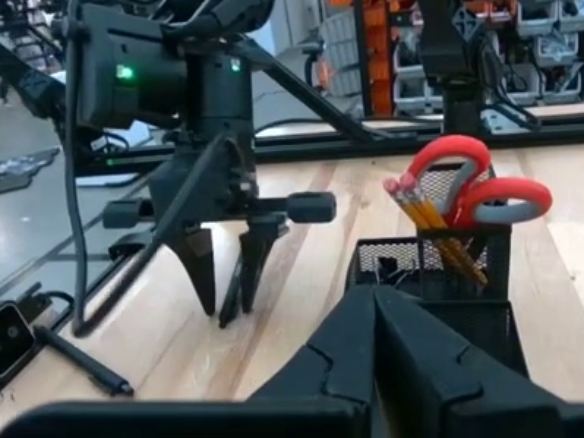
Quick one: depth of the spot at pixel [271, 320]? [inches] approx. 14.8 in
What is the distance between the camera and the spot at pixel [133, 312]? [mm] approx. 420 mm
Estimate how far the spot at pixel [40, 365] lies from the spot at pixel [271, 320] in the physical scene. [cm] approx. 18.0 cm
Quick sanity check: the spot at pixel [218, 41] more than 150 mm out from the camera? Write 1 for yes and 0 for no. 1
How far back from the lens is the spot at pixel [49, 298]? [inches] approx. 16.7 in
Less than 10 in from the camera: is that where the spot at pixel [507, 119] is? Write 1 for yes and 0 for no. 0
